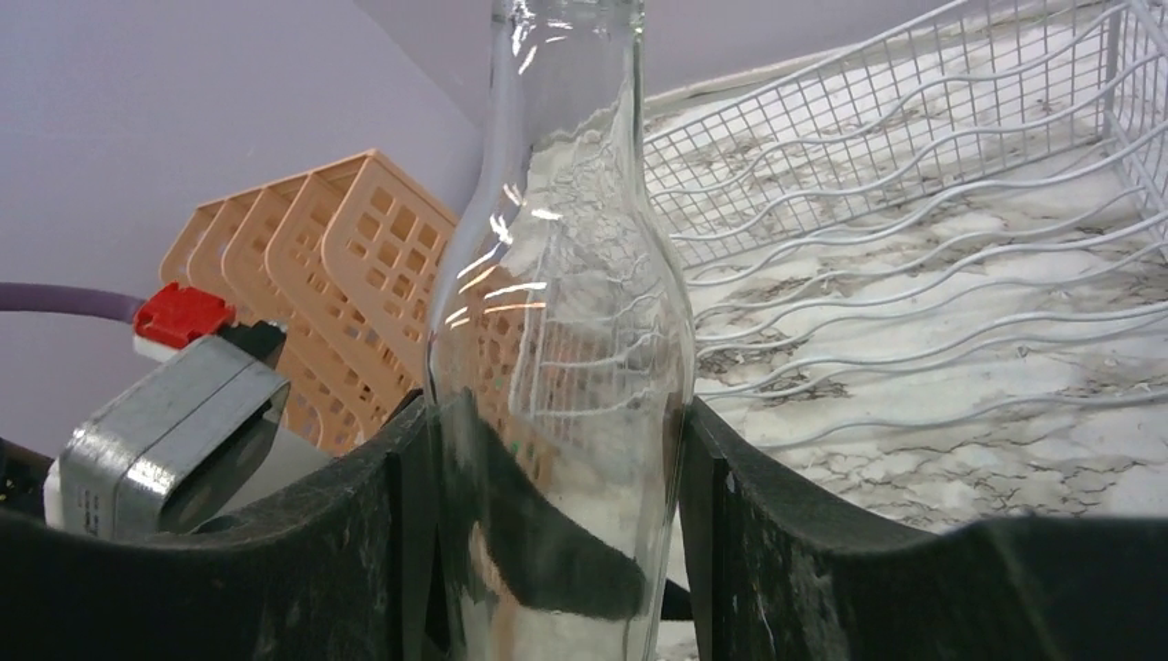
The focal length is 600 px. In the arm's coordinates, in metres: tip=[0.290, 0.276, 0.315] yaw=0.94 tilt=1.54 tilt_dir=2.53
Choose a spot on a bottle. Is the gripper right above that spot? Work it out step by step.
Bottle: at (561, 316)
Spot straight below the gripper: (872, 625)
Offset right in the picture ≈ 0.022 m, ignoring height (the point only appears left of the landing spot because of the viewpoint)
Offset up in the picture ≈ -0.001 m
Picture right, in the arm's axes = (cos(yaw), sin(yaw)) = (cos(0.94), sin(0.94)) = (0.590, 0.808)
Picture up, in the arm's axes = (-sin(yaw), cos(yaw)) = (-0.808, 0.590)
Move = offset right × picture right + offset up × picture up = 0.022 × (0.590, 0.808) + (-0.001) × (-0.808, 0.590) = (0.014, 0.017) m
Target = tip + move = (0.290, 0.276) + (0.014, 0.017) = (0.304, 0.293) m
Distance to move = √(0.014² + 0.017²) = 0.022 m
Lined up (within 0.02 m)? 0.022 ≥ 0.02, so no
